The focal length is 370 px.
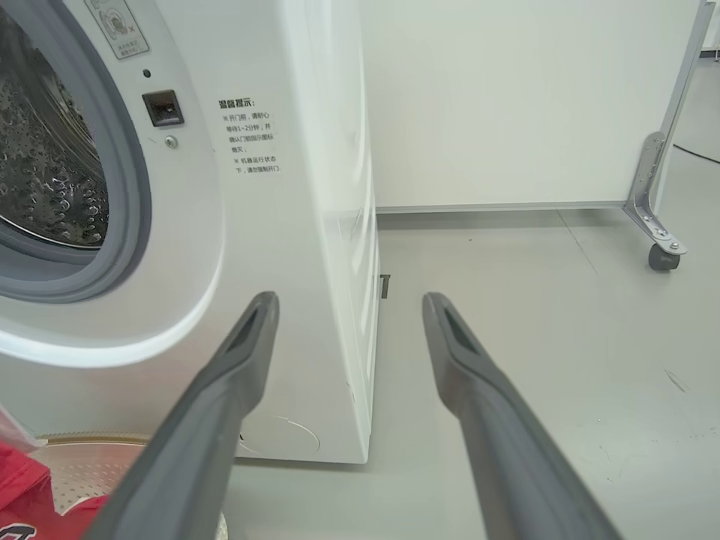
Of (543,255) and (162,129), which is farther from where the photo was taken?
(543,255)

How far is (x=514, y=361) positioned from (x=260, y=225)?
0.517m

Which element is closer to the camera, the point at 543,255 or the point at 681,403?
the point at 681,403

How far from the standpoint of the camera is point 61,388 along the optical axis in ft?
1.336

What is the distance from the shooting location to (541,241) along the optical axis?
0.889m

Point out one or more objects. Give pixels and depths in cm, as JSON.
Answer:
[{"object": "caster", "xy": [662, 254], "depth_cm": 74.4}, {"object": "drum", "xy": [7, 135], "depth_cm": 48.3}]

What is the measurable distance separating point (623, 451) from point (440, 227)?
61.5 centimetres

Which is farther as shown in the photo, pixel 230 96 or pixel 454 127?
pixel 454 127

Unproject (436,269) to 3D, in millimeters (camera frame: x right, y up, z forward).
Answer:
(168, 1, 834)

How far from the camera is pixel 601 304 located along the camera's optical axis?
27.80 inches

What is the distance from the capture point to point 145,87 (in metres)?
0.217

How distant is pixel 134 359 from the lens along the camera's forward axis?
1.185ft

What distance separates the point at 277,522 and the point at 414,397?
25.3 centimetres

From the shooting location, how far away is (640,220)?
816mm

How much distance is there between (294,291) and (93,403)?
33.6cm

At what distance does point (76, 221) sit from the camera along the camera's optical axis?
1.768ft

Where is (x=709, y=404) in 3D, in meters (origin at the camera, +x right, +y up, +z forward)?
(0.490, -0.189, 0.527)

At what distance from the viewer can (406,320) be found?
28.10 inches
